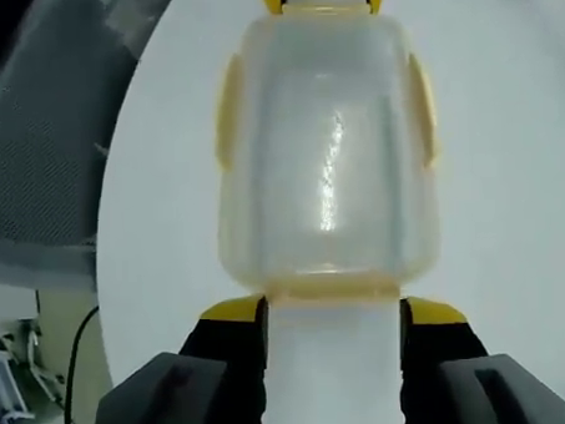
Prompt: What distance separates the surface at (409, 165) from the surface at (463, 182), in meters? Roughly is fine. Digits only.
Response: 0.05

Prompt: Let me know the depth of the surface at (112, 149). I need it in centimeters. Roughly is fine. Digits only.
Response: 23

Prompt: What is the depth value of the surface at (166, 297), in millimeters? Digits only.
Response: 199

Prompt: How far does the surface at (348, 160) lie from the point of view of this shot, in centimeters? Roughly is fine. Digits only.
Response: 19

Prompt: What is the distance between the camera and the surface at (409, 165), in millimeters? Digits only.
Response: 182

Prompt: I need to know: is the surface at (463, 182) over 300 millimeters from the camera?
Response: no

